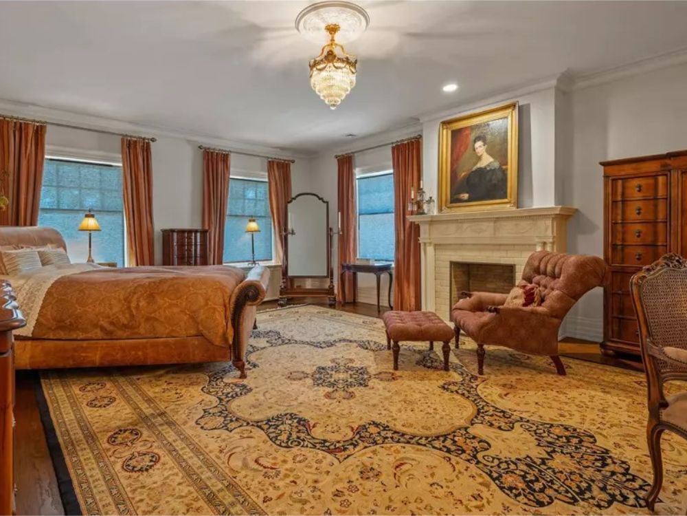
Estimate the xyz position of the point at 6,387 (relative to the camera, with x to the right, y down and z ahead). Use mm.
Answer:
(-919, 353, 1024)

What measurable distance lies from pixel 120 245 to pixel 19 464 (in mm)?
4103

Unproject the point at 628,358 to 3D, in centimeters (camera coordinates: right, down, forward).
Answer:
(258, 91, 370)

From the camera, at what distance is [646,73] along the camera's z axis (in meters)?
4.02

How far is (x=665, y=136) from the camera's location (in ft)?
12.9

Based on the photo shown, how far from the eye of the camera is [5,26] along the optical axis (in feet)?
9.52

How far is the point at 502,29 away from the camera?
10.6 feet

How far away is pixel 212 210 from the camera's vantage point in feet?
20.5

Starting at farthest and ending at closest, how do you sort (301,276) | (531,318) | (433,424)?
(301,276), (531,318), (433,424)

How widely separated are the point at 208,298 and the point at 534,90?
405 centimetres

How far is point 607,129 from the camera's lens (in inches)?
168

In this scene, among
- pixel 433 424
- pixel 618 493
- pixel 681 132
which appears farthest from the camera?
pixel 681 132

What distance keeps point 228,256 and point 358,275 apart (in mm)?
2296

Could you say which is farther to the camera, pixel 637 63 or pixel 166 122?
pixel 166 122

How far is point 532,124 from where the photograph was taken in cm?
447

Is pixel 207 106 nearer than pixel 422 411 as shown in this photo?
No

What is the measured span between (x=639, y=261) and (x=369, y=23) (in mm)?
3139

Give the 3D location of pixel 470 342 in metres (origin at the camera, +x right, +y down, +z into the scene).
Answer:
(1.34, 0.90, 4.25)

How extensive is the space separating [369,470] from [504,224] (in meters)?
3.55

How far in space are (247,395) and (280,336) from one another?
1.62 m

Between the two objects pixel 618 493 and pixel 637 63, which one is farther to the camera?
pixel 637 63

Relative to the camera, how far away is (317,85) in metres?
3.09

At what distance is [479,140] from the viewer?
192 inches
